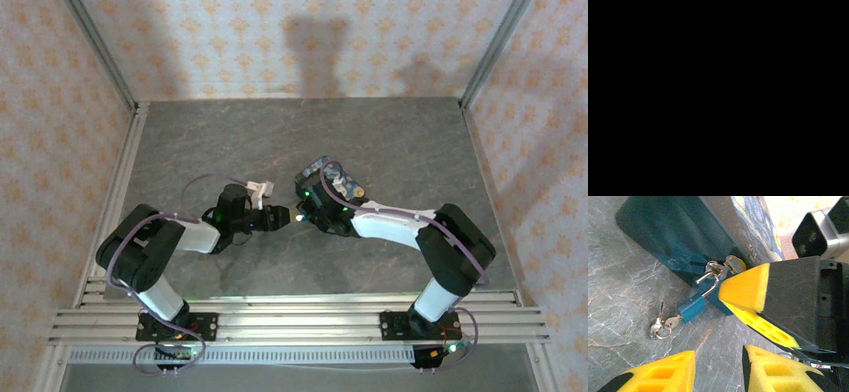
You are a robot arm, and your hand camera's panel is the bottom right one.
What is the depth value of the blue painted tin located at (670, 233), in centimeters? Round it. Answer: 12 cm
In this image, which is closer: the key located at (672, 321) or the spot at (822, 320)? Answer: the spot at (822, 320)
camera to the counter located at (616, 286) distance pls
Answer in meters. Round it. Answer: 0.12 m
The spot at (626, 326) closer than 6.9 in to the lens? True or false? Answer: true
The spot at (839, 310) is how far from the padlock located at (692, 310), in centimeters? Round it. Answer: 11 cm
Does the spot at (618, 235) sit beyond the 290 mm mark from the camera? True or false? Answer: false
